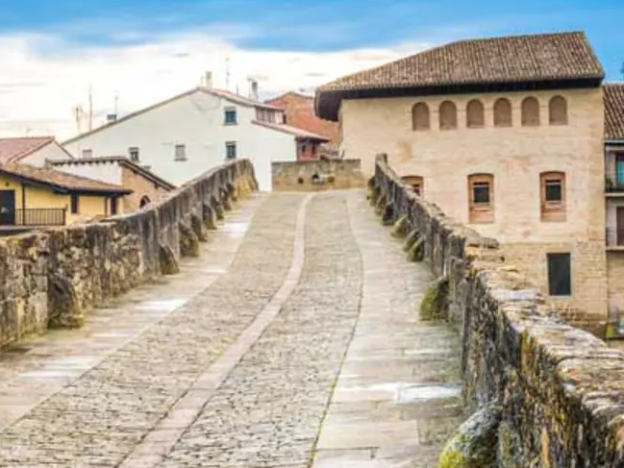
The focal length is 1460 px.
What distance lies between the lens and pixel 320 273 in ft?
82.0

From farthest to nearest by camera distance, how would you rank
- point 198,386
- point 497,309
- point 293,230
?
1. point 293,230
2. point 198,386
3. point 497,309

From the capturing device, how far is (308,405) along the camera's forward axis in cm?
1218

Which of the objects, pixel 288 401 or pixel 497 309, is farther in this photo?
pixel 288 401

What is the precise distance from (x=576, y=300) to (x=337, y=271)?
37.3 meters

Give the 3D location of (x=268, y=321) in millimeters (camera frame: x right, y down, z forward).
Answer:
(-549, 1112, 18546)

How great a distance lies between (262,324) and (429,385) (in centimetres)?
591

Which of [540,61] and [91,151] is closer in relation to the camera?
[540,61]

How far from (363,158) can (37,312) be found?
42351 mm

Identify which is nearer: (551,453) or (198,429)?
(551,453)

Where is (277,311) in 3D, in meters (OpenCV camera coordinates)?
(-0.47, 1.05, 19.67)

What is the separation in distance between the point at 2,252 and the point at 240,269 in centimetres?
1072

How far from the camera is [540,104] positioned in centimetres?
5871

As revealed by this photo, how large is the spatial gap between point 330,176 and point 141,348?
3862 centimetres

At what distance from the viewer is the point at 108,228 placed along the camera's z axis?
66.5 ft

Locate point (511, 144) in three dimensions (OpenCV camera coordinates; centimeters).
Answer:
(807, -363, 5884)

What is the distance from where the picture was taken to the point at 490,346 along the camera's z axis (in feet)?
30.4

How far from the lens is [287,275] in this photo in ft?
82.6

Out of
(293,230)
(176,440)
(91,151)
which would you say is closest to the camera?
(176,440)

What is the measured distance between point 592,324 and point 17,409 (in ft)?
166

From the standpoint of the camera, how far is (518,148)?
58831 millimetres

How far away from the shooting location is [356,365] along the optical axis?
1411cm

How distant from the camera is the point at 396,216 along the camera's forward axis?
34.2m
